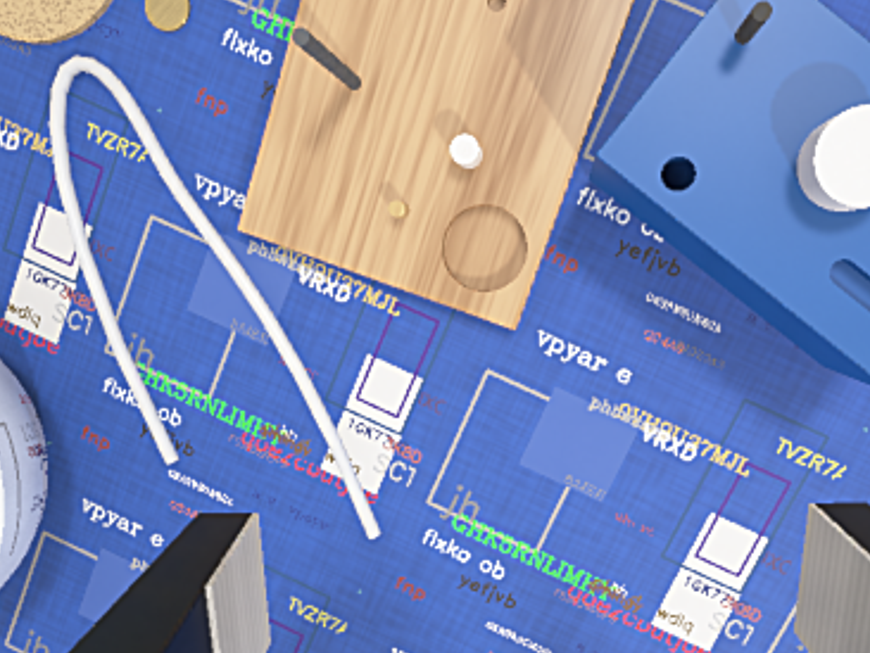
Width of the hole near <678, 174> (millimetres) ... 11 mm
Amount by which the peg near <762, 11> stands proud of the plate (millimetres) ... 22 mm
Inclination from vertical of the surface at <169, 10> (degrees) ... 90 deg
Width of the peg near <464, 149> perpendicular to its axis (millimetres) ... 11 mm
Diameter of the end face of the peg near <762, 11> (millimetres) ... 5 mm
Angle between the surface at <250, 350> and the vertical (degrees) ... 90 deg
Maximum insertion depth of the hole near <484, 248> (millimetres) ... 7 mm
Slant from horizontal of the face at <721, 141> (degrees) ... 0 deg
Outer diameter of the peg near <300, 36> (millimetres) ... 6 mm
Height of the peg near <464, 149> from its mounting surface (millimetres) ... 13 mm
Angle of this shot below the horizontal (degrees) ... 78 deg
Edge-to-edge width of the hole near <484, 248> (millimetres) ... 36 mm
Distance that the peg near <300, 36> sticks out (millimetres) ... 61 mm
